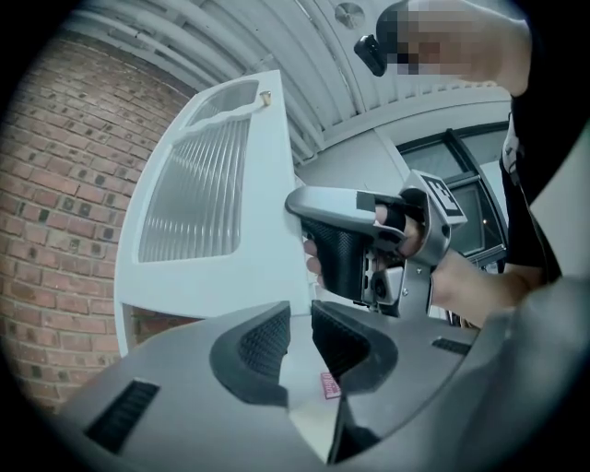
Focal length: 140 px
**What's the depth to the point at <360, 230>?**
4.1 in

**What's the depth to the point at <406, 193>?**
3.8 in

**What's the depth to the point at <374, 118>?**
45.7 in

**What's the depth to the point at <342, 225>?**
4.2 in

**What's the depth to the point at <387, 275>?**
3.9 in

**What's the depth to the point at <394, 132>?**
47.3 in

